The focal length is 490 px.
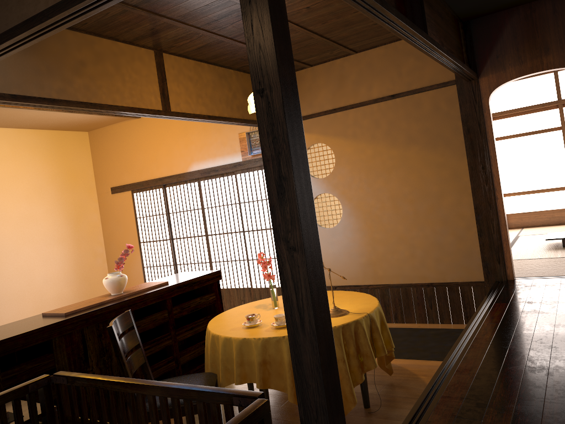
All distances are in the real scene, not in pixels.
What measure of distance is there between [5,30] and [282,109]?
1541 millimetres

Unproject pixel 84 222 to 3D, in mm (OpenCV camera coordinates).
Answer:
(-3090, 389, 7640)

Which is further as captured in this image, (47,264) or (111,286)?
(47,264)

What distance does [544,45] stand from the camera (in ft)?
14.8

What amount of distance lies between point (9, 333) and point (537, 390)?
3019 mm

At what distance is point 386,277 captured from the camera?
546 centimetres

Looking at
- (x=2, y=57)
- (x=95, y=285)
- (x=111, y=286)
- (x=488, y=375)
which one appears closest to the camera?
(x=2, y=57)

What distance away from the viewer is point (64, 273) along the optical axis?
7.25 metres

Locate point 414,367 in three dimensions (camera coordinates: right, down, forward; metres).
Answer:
(1.10, 1.42, 4.09)

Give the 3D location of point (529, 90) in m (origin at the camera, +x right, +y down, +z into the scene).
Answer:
(6.10, -2.66, 12.09)

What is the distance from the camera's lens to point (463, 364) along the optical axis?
9.46ft

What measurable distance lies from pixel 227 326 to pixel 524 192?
6.83 m

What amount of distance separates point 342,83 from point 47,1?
3911mm

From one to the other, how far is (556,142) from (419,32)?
10.5 m

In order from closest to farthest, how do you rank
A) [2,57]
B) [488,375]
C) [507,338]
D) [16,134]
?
[2,57], [488,375], [507,338], [16,134]

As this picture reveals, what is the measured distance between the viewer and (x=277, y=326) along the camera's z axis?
10.8 ft

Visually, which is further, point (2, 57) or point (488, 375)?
point (488, 375)

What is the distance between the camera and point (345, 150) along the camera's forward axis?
560 cm

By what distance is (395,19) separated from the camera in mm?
2674

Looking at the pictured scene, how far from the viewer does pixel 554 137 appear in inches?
466

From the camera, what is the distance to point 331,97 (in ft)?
18.5

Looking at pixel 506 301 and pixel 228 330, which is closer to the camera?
pixel 228 330

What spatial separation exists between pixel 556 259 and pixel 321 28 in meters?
3.67
